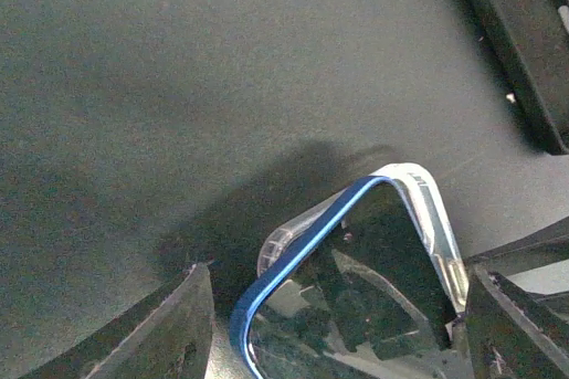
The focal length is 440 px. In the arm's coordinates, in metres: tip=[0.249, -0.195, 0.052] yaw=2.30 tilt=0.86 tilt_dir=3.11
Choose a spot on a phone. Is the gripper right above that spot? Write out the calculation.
Phone: at (344, 323)
Spot straight below the gripper: (279, 278)
Offset right in the picture ≈ 0.023 m
Offset up in the picture ≈ -0.015 m
Picture right, in the arm's axes = (cos(yaw), sin(yaw)) = (cos(2.30), sin(2.30)) = (-0.666, 0.746)
Picture up, in the arm's axes = (-sin(yaw), cos(yaw)) = (-0.746, -0.666)
Move = offset right × picture right + offset up × picture up = 0.023 × (-0.666, 0.746) + (-0.015) × (-0.746, -0.666) = (-0.004, 0.027) m
Goal = tip + move = (0.249, -0.195) + (-0.004, 0.027) = (0.245, -0.168) m
Length of the move = √((-0.004)² + 0.027²) = 0.027 m
Lined up (within 0.02 m)? 0.027 ≥ 0.02, so no
